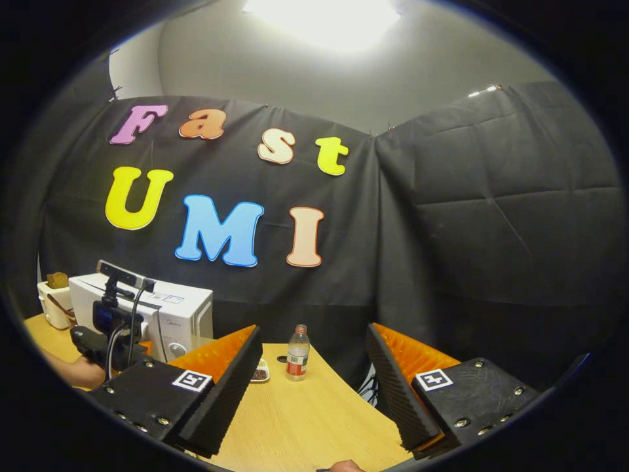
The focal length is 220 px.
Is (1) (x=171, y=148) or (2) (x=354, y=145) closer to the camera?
(1) (x=171, y=148)

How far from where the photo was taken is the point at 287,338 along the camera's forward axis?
0.84m

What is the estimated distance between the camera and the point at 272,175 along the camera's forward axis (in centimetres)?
95.0

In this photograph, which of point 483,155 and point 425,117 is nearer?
point 483,155

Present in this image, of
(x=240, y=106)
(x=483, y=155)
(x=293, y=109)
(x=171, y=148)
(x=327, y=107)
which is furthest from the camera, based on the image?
(x=327, y=107)

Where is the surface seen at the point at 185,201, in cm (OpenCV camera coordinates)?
(-54.9, -17.0, 76.9)

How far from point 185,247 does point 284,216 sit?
1.518 ft

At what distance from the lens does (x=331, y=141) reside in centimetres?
112.0

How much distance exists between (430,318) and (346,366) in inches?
20.68

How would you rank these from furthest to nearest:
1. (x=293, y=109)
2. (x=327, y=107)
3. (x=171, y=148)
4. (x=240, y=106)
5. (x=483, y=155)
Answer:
(x=327, y=107) > (x=293, y=109) > (x=240, y=106) > (x=171, y=148) > (x=483, y=155)

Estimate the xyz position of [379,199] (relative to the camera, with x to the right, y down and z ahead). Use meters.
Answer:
(0.337, -0.215, 1.039)

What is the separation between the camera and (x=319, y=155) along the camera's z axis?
1072 millimetres

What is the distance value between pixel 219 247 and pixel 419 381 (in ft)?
2.83

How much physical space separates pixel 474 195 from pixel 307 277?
791 mm

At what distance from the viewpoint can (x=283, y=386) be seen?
0.43 metres

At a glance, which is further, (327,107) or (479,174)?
(327,107)

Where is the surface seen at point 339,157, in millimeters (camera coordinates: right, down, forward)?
(144, -512, 1120)

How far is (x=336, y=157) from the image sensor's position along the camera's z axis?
110.7 cm

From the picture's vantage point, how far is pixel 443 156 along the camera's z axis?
2.379ft

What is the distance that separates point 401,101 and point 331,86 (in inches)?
28.54

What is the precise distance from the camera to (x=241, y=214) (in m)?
0.86

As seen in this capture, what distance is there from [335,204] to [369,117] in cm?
120.3

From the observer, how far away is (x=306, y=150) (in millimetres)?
1051
